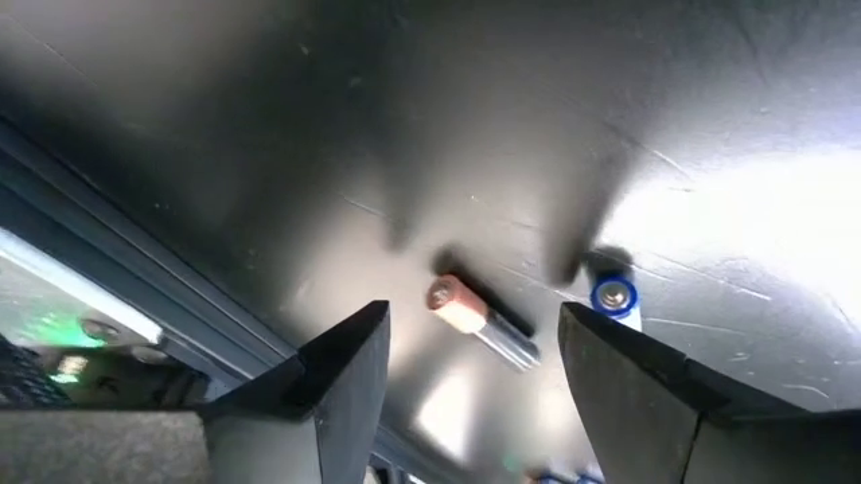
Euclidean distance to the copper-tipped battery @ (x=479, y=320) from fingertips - 4 mm
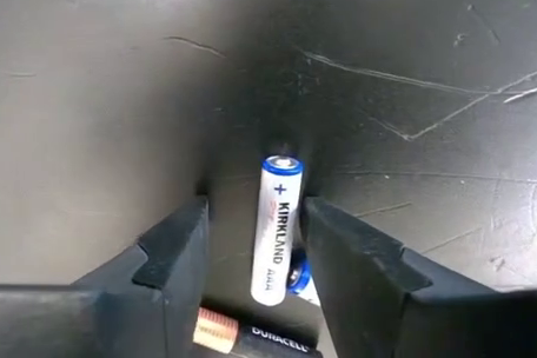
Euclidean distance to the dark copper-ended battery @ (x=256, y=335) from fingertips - 40 mm
